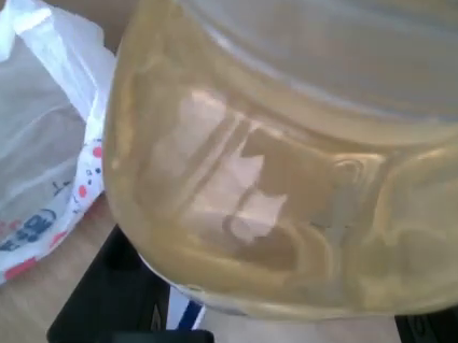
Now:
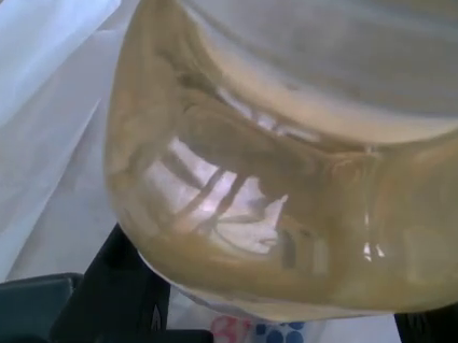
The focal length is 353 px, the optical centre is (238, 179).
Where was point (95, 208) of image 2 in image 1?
out of view
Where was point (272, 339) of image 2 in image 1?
[20, 235]
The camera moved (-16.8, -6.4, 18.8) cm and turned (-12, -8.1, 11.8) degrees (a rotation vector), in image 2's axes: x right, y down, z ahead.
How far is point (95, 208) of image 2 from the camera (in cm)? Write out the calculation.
Match in image 1: out of view, so can't triangulate
Depth ≈ 20.2 cm
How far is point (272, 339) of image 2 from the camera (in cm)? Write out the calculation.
Match in image 1: (20, 235)
Lens distortion: small
With the camera's turn undone = (20, 235) rotated by (12, 8.1, -11.8) degrees = (94, 194)
Parallax in x = 94 - 272 = -178 px
Pixels from centre = 94 - 238 = -144 px
Depth = (focal length · move right - pixels from centre · move ahead) / parallax = (353 · (-16.8) - (-144) · 18.8) / (-178) = (-5930.4 - (-2707.2)) / (-178) = -3223.2 / (-178) = 18.1 cm
